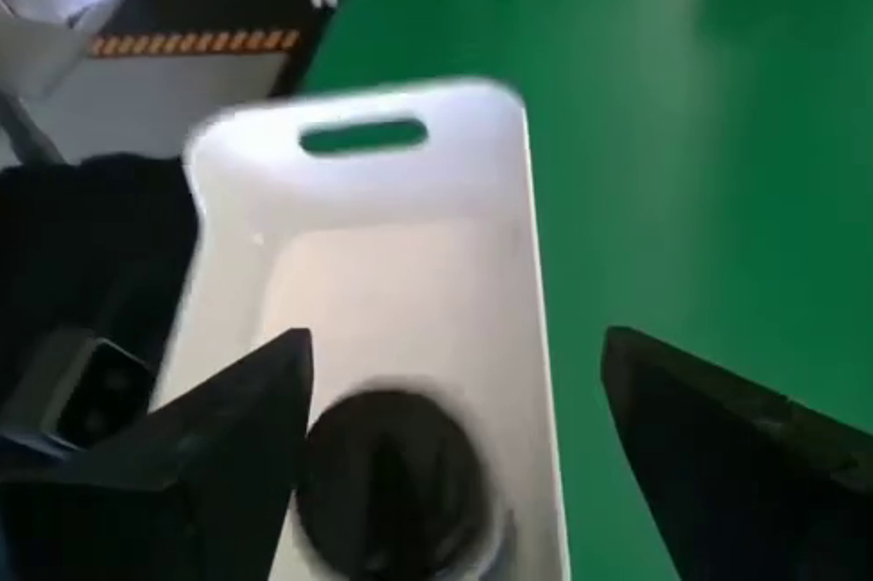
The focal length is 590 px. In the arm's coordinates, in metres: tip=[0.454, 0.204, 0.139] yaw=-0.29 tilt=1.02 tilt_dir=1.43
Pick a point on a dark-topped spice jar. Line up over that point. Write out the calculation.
Dark-topped spice jar: pixel (393, 477)
Going straight down, the gripper lands at: (516, 516)
Error right in the picture ≈ -0.023 m
Error up in the picture ≈ -0.010 m (measured parallel to the ground, though from here the point appears above the landing spot)
Picture right, in the arm's axes = (cos(yaw), sin(yaw)) = (cos(-0.29), sin(-0.29)) = (0.958, -0.286)
Picture up, in the arm's axes = (-sin(yaw), cos(yaw)) = (0.286, 0.958)
Move = error right * picture right + error up * picture up = -0.023 * (0.958, -0.286) + (-0.010) * (0.286, 0.958) = (-0.025, -0.003) m
Goal = tip + move = (0.454, 0.204) + (-0.025, -0.003) = (0.429, 0.201) m
Length of the move = sqrt((-0.025)^2 + (-0.003)^2) = 0.025 m
Lined up already (within 0.02 m)? 0.025 >= 0.02, so no
